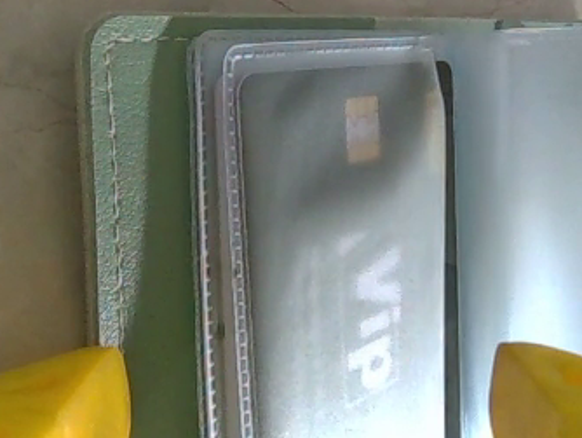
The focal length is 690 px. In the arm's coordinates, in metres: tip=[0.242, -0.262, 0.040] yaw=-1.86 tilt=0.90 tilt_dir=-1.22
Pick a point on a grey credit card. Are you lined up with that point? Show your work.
Grey credit card: pixel (338, 260)
Spot straight below the gripper: (251, 363)
Offset right in the image ≈ 0.018 m
Offset up in the image ≈ 0.013 m
Image right, in the arm's axes = (cos(yaw), sin(yaw)) = (cos(-1.86), sin(-1.86)) = (-0.285, -0.958)
Image up, in the arm's axes = (-sin(yaw), cos(yaw)) = (0.958, -0.285)
Move = offset right × image right + offset up × image up = 0.018 × (-0.285, -0.958) + 0.013 × (0.958, -0.285) = (0.007, -0.021) m
Goal = tip + move = (0.242, -0.262) + (0.007, -0.021) = (0.249, -0.283) m
Length of the move = √(0.007² + (-0.021)²) = 0.022 m
Lined up (within 0.02 m)? 0.022 ≥ 0.02, so no
